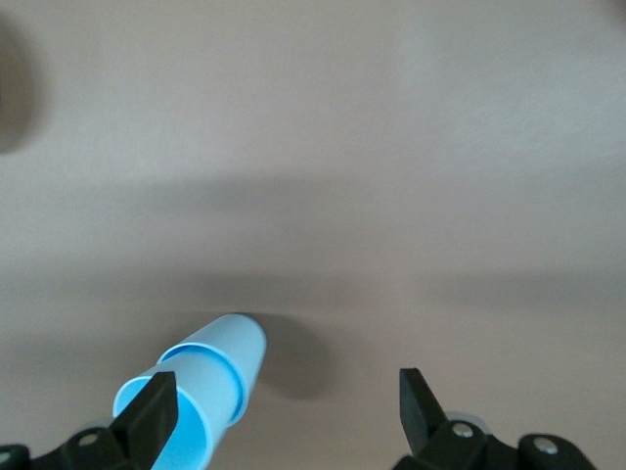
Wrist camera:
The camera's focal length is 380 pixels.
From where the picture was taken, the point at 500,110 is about 29 centimeters away.
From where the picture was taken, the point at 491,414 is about 34 centimeters away.
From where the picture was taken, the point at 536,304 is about 31 centimeters away.
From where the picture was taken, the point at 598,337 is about 31 centimeters away.
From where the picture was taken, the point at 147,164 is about 35 centimeters away.
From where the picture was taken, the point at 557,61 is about 27 centimeters away.
